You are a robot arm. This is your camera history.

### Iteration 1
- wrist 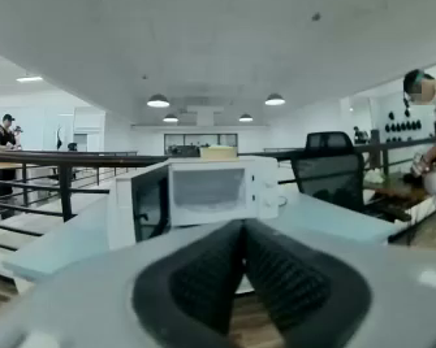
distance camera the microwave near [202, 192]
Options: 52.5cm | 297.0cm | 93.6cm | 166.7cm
93.6cm

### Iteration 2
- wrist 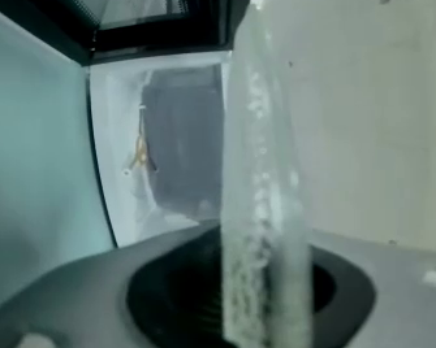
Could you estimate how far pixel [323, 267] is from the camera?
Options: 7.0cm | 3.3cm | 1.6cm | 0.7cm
7.0cm
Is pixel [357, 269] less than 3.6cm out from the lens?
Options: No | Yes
No
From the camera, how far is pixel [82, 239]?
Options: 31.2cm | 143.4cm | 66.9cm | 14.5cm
31.2cm
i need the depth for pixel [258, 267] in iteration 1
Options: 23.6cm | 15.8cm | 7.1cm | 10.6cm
10.6cm
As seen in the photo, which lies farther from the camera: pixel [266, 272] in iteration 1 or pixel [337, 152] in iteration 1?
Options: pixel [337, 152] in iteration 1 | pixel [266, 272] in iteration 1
pixel [337, 152] in iteration 1
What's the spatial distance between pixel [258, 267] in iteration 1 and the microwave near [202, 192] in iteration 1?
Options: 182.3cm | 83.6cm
83.6cm
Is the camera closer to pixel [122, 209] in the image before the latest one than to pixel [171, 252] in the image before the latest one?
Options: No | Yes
No
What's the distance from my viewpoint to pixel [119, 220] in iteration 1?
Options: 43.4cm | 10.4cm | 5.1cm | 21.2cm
43.4cm
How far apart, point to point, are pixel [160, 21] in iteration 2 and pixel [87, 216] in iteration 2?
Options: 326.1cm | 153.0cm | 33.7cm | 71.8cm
33.7cm
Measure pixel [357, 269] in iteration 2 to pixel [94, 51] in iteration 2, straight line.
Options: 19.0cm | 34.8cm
34.8cm
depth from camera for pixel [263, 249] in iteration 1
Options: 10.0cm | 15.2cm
10.0cm
